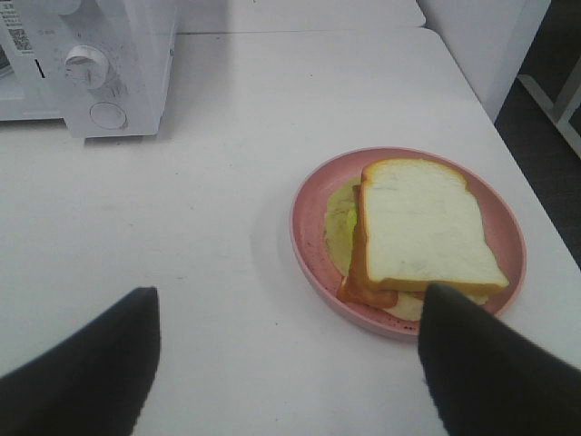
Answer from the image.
(1) Looking at this photo, would you say the surface at (300, 122) is nearer to the camera than the sandwich located at (422, 234)? Write 1 for yes and 0 for no.
Solution: 0
(2) Estimate depth: the round pink plate located at (309, 228). No need to be exact.
Solution: 17 inches
(3) Give the 3D distance separating the round pink plate located at (309, 228) and the sandwich located at (422, 234). No need to be exact.
Solution: 4 inches
(4) What depth would a depth sensor at the camera report for the surface at (129, 419)? No need to be exact.
Solution: 4 inches
(5) Find the depth of the surface at (384, 371). No need to be exact.
Solution: 14 inches
(6) How far away from the viewer does the surface at (388, 311) sit? No need to be exact.
Solution: 15 inches
(7) What distance is there between the surface at (129, 419) and the surface at (384, 371)? No need to be exact.
Solution: 11 inches
(8) Compare the depth of the surface at (418, 123) and the surface at (67, 403); which is closer to the camera?
Solution: The surface at (67, 403)
